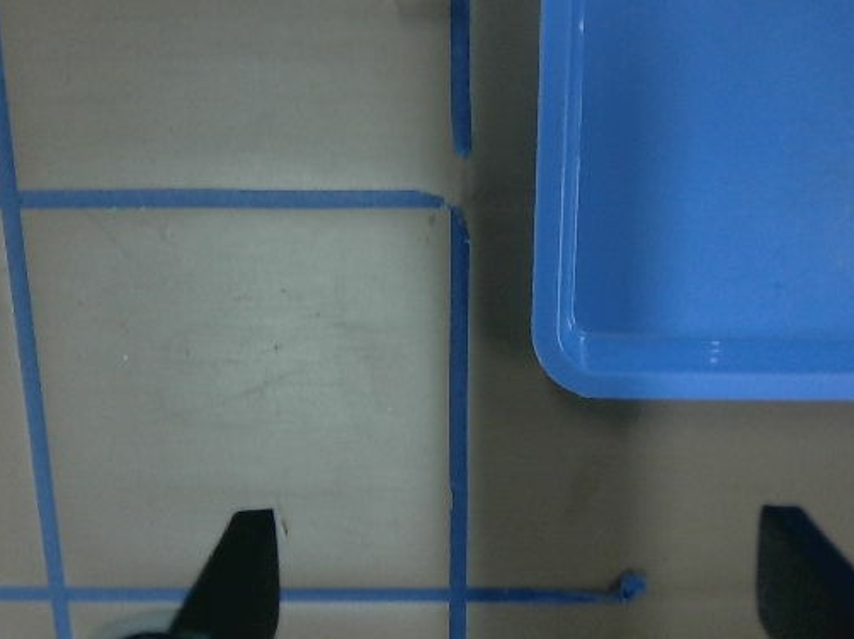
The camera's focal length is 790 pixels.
Lateral shift needed to align the end effector with the tray at (768, 189)?
1: left 15.0 centimeters
2: right 15.0 centimeters

2

Find the depth of the tray at (768, 189).
1: 42.2 centimeters
2: 20.6 centimeters

1

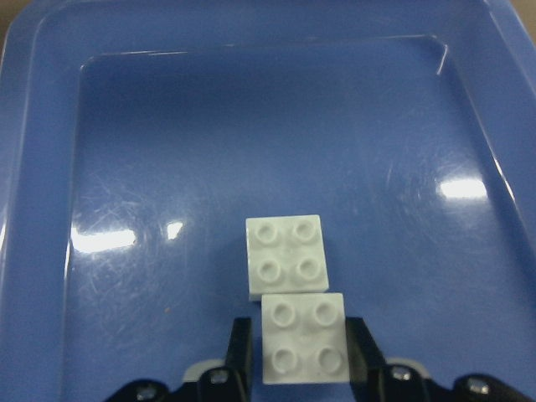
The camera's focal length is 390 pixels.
Find the depth of the white block at (304, 334).
1: 36.9 centimeters
2: 23.4 centimeters
3: 9.4 centimeters
4: 14.8 centimeters

4

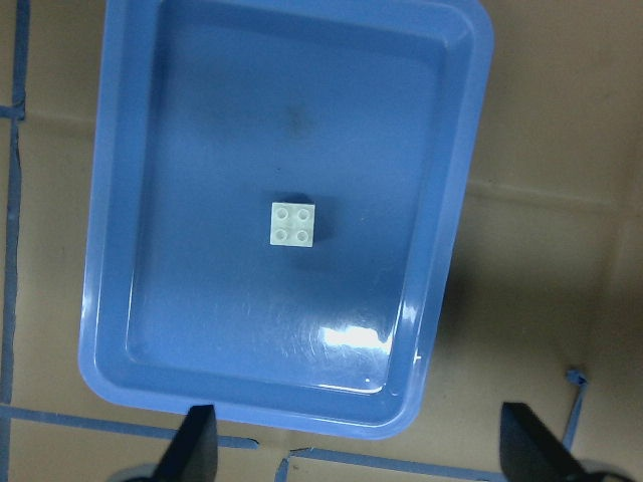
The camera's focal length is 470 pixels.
Find the depth of the white block at (293, 220).
1: 34.7 centimeters
2: 7.5 centimeters
3: 16.2 centimeters
4: 3.5 centimeters

1

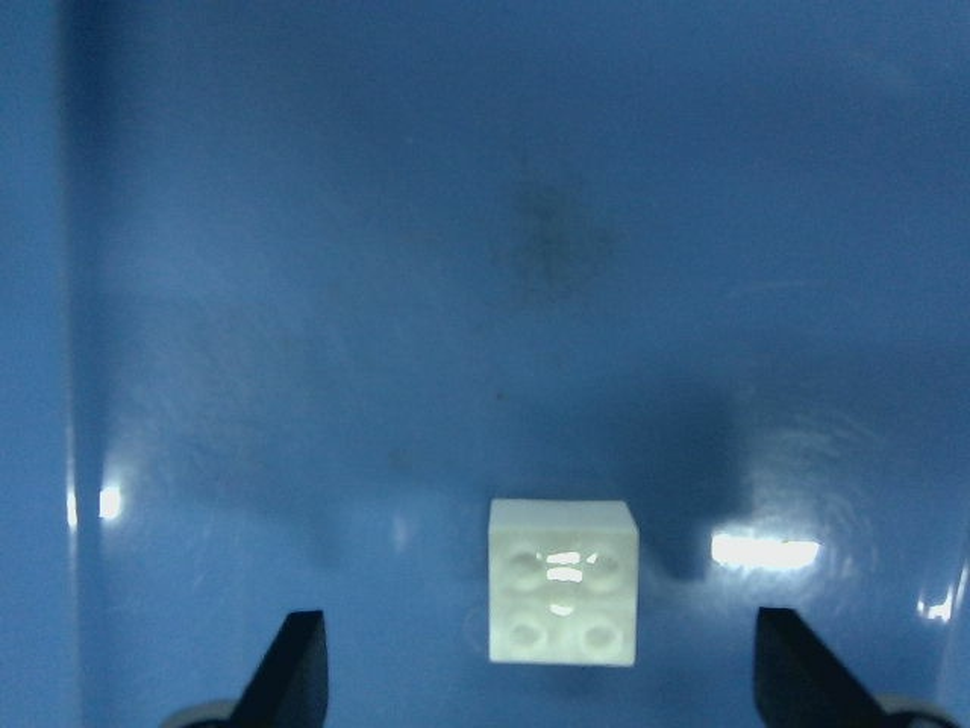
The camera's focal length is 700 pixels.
Find the depth of the white block at (561, 554).
1: 9.7 centimeters
2: 15.3 centimeters

2

